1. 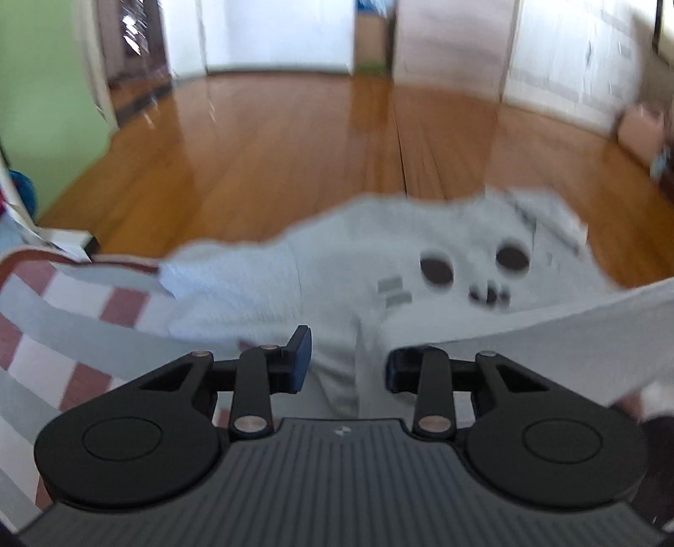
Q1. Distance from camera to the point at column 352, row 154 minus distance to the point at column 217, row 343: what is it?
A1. 294 millimeters farther.

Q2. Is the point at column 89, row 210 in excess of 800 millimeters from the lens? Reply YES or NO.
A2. NO

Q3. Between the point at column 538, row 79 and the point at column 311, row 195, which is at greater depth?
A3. Probably the point at column 538, row 79.

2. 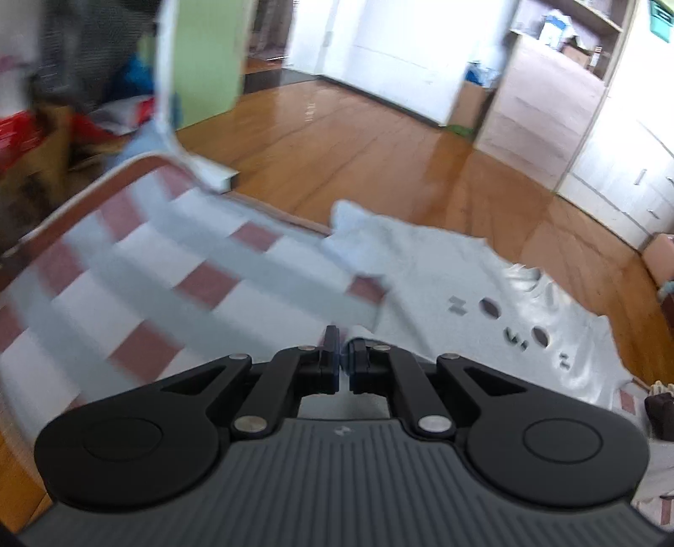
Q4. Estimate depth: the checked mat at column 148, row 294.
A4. Somewhere near 388 millimeters.

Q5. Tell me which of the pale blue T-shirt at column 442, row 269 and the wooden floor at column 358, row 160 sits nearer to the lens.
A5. The pale blue T-shirt sits closer.

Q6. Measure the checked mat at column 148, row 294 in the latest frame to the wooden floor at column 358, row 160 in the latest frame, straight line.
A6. approx 657 millimeters

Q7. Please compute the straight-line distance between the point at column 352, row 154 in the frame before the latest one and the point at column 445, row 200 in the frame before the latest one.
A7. ~218 millimeters

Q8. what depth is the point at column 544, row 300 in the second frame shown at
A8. It's about 623 millimeters away.

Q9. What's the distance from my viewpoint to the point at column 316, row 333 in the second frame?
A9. I'd say 425 millimeters.

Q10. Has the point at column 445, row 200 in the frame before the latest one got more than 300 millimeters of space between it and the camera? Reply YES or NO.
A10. YES

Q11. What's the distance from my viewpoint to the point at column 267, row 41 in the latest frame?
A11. Roughly 1867 millimeters from the viewpoint.

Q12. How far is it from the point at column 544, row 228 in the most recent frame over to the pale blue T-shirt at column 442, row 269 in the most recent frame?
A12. ~631 millimeters

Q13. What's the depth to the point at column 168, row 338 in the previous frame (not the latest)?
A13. Roughly 321 millimeters from the viewpoint.

